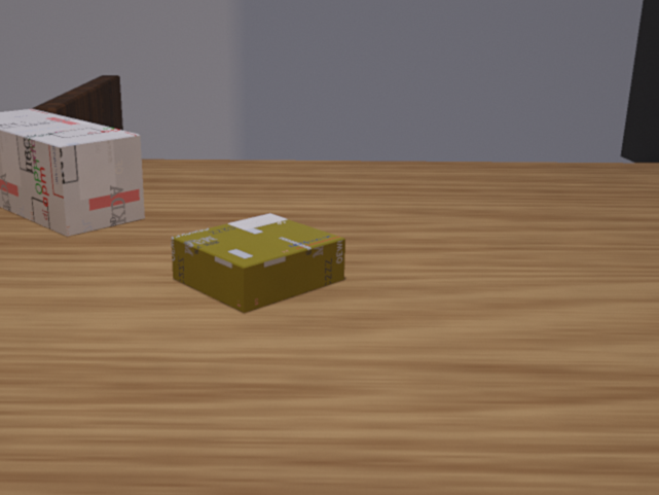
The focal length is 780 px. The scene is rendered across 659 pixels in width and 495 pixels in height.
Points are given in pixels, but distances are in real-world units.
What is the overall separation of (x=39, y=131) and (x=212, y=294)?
249 millimetres

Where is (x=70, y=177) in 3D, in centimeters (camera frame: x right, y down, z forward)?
(-19.5, -5.3, 57.7)

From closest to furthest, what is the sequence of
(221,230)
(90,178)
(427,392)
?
(427,392) < (221,230) < (90,178)

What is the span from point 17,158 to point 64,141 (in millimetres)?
61

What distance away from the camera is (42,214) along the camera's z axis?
0.61 m

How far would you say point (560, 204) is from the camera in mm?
708

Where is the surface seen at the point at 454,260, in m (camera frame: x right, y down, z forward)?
(0.089, 0.009, 0.557)

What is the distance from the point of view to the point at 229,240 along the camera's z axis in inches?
19.48

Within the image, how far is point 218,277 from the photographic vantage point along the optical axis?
0.47m

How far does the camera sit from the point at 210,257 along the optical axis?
0.47 m

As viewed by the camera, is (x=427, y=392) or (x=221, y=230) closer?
(x=427, y=392)

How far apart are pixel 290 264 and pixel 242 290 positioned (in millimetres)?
37

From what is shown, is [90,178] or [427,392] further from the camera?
[90,178]

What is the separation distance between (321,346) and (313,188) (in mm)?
342

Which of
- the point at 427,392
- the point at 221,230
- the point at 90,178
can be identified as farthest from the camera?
the point at 90,178

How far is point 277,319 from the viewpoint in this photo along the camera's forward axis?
0.45 meters

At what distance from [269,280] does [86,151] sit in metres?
0.21

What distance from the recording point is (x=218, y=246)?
19.00 inches

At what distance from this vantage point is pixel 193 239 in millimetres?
495

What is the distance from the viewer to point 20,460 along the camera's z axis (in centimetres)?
31.1

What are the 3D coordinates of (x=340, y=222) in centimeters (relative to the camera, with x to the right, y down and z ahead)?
(0.9, -2.0, 63.9)

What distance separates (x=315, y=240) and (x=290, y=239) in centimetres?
1.6
